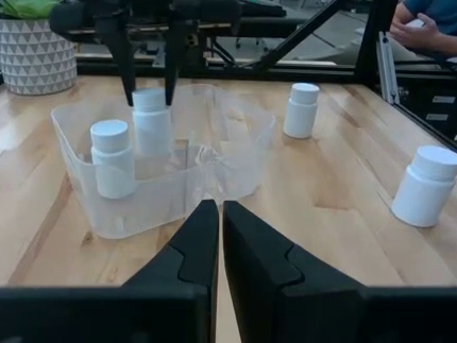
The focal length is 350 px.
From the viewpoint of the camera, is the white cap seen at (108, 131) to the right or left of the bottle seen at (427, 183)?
Left.
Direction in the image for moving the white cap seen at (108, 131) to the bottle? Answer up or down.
Down.
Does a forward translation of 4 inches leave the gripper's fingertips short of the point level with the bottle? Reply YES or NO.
YES.
